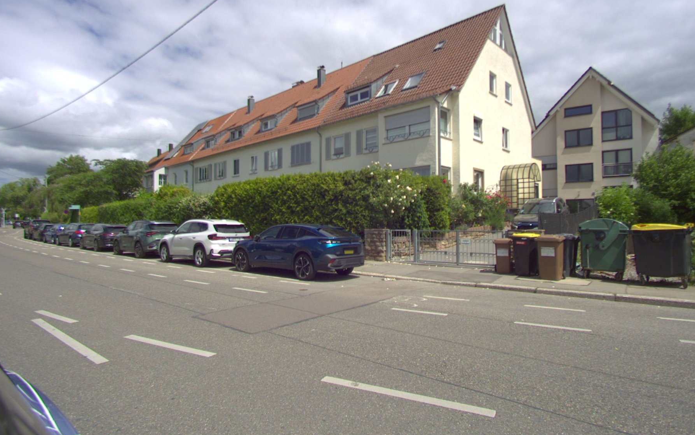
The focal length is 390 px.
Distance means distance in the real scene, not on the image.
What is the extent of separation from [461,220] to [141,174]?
118 ft

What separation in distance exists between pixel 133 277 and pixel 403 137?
14.0 m

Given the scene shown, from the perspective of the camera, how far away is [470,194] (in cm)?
1943

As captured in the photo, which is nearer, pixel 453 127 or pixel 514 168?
pixel 453 127

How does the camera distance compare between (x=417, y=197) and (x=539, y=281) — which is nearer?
(x=539, y=281)

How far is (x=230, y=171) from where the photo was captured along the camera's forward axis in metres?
35.1

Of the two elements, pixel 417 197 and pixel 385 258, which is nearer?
pixel 385 258

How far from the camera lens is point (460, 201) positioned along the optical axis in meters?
18.7

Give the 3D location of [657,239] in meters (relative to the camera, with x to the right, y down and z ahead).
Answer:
(6.62, 0.45, 8.24)

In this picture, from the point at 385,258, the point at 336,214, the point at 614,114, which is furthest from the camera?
the point at 614,114

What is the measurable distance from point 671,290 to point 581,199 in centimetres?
2575

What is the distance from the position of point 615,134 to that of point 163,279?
108ft

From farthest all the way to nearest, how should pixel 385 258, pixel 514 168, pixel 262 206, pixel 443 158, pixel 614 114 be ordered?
1. pixel 614 114
2. pixel 514 168
3. pixel 443 158
4. pixel 262 206
5. pixel 385 258

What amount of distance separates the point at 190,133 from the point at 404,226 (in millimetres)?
43994

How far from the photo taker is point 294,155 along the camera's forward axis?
2865cm

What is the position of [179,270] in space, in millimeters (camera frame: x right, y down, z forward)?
(-5521, 1682, 12803)

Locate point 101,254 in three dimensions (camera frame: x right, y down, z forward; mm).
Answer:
(-12359, 1808, 19594)

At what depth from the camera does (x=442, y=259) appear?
540 inches

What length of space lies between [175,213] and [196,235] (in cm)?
984

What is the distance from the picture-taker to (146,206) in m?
30.7

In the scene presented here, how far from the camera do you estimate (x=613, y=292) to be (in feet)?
25.5

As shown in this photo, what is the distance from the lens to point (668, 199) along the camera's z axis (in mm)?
22804

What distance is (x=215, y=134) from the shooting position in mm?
38468
